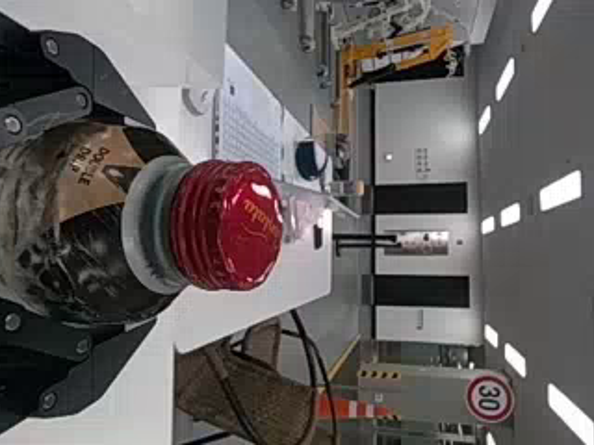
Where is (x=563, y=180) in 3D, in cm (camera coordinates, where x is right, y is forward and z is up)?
(275.4, 395.8, 43.3)

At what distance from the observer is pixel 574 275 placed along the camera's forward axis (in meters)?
3.709

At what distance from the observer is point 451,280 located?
769.6cm

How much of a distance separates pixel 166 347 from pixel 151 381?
3.6 cm

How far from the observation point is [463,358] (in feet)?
24.720

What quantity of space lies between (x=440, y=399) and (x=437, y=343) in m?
3.678

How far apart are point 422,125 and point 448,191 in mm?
1438

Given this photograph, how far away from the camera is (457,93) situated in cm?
775.5

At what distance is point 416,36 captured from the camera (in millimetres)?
4690

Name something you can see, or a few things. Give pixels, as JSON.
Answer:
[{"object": "bottle", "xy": [229, 225]}]

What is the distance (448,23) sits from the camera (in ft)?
15.007

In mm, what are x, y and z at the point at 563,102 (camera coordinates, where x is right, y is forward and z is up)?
(2751, 3946, 1240)

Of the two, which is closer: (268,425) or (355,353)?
(268,425)

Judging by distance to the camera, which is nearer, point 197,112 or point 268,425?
point 197,112

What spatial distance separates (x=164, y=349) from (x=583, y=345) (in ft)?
13.990

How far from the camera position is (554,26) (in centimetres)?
418.3

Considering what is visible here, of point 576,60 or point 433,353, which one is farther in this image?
point 433,353

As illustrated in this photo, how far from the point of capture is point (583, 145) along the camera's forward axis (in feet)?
11.572
